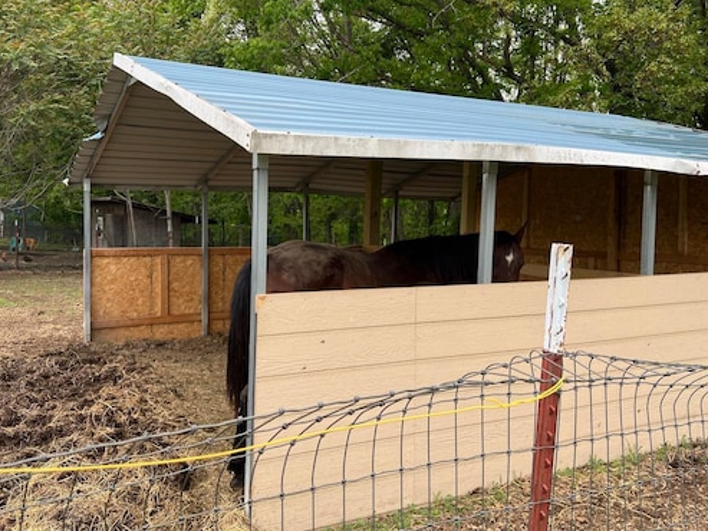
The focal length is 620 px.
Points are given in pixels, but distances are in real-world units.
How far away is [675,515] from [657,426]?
1.27 meters

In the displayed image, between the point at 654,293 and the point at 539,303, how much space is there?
42.0 inches

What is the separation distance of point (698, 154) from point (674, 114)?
399 inches

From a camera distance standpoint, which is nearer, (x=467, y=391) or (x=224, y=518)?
(x=224, y=518)

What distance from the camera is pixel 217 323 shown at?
8339mm

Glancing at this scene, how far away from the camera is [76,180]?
724 cm

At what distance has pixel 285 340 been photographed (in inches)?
119

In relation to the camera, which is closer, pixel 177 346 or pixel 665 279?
pixel 665 279

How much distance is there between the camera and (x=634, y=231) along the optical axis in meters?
8.09

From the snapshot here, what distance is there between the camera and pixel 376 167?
291 inches

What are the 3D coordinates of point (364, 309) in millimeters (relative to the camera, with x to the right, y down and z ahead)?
(51, 228, 3239)

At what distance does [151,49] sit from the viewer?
15.3 metres

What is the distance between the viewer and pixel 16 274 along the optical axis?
46.9 feet

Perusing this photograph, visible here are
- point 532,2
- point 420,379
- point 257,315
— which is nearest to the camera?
point 257,315

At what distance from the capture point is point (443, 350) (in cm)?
355

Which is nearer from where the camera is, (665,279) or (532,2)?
(665,279)

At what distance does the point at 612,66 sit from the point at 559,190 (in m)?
6.42

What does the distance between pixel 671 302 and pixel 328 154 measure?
299cm

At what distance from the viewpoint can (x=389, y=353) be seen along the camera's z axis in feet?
11.0

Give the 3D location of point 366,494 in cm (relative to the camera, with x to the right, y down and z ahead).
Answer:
(7, 127, 345)

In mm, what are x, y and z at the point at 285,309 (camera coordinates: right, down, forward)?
(-335, 212, 2999)

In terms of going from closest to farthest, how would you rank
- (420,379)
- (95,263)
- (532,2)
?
1. (420,379)
2. (95,263)
3. (532,2)

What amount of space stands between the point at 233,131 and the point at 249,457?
159 centimetres
